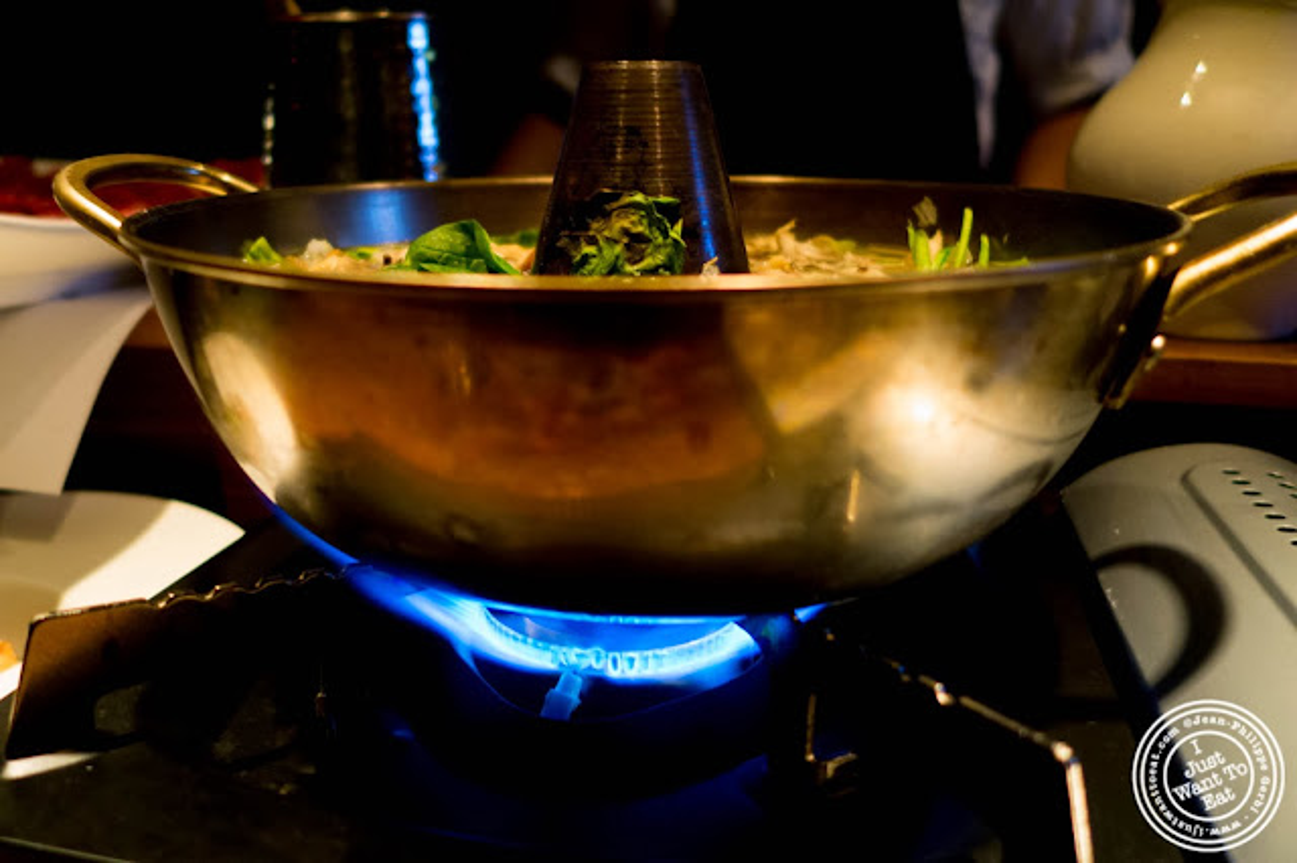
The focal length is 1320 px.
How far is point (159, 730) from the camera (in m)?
0.33
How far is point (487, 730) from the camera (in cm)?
31.5
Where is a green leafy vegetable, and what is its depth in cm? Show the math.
Pixel: (629, 238)
Endpoints: (564, 250), (679, 229)
Size in pixels = sqrt((679 - 564)^2 + (250 - 229)^2) = 117 px
Actual size: about 3.0 cm
Depth = focal length * actual size / size in pixels = 1320 * 3.0 / 117 = 33.8 cm
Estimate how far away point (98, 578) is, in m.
0.43
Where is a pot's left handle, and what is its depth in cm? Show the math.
Pixel: (132, 171)
Endpoints: (55, 197), (258, 187)
Size in pixels = sqrt((258 - 55)^2 + (197 - 187)^2) = 203 px
Actual size: about 5.6 cm
Depth = focal length * actual size / size in pixels = 1320 * 5.6 / 203 = 36.4 cm
